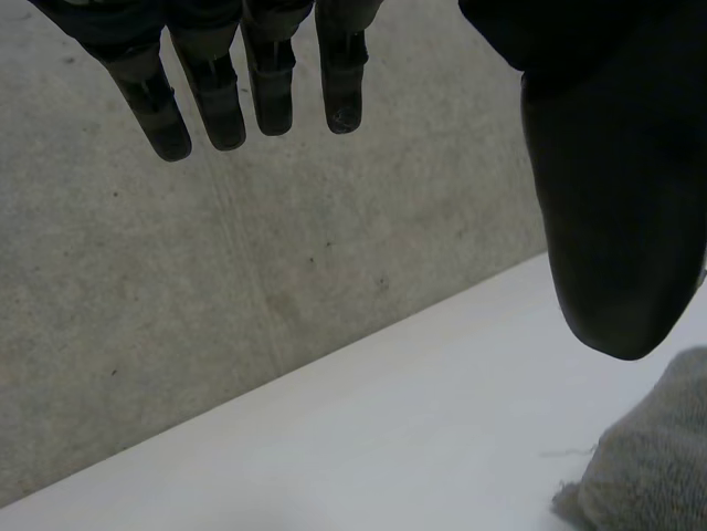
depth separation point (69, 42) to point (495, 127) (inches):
13.8
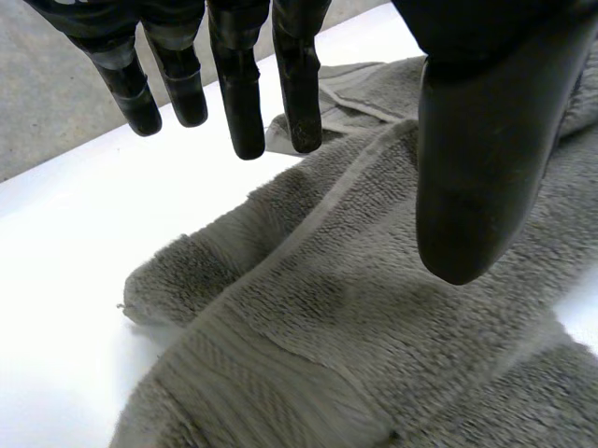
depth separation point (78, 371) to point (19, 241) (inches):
4.4
